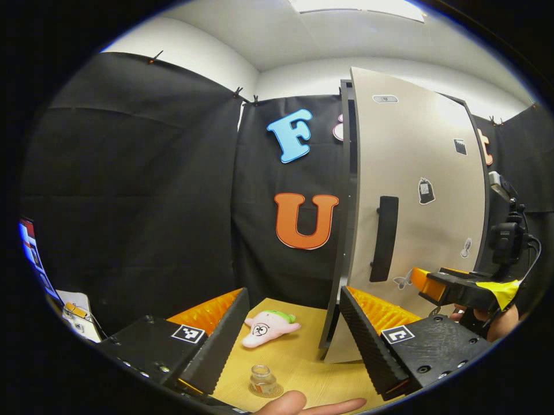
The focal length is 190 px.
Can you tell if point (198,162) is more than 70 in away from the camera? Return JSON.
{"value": false}
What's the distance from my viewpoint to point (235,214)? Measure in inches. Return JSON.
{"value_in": 37.8}
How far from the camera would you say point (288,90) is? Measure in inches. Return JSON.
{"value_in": 37.8}
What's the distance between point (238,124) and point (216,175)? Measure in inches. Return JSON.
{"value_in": 15.2}
